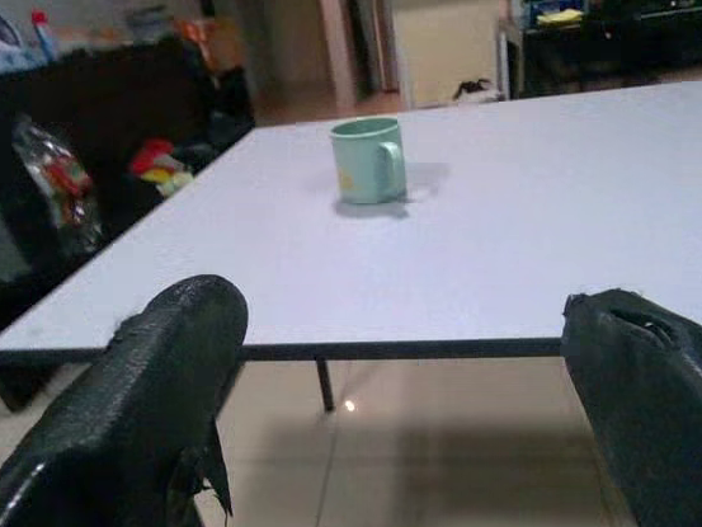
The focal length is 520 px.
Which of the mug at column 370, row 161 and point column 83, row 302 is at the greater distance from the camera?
mug at column 370, row 161
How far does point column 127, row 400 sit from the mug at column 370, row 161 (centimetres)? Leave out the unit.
48.3
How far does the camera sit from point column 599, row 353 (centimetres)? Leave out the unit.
8.6
